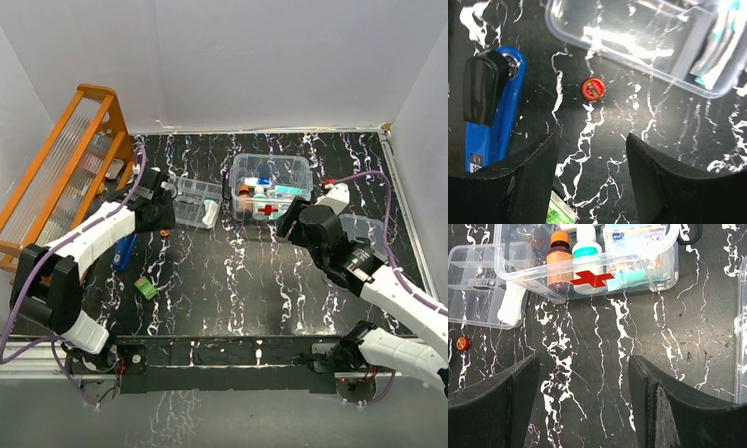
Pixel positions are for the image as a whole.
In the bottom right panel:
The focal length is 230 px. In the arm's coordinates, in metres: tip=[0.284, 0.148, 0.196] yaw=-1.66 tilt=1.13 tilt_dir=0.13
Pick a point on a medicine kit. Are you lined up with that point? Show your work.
Medicine kit: pixel (592, 279)
Going straight down, the gripper lands at: (640, 369)
Error right in the picture ≈ -0.043 m
Error up in the picture ≈ 0.112 m
Picture right, in the arm's axes = (cos(yaw), sin(yaw)) = (cos(-1.66), sin(-1.66)) = (-0.089, -0.996)
Picture up, in the arm's axes = (-sin(yaw), cos(yaw)) = (0.996, -0.089)
Move = error right * picture right + error up * picture up = -0.043 * (-0.089, -0.996) + 0.112 * (0.996, -0.089) = (0.115, 0.033) m
Goal = tip + move = (0.284, 0.148) + (0.115, 0.033) = (0.399, 0.181) m
Distance to move = sqrt(0.115^2 + 0.033^2) = 0.120 m
Lined up (within 0.02 m)? 0.120 >= 0.02, so no
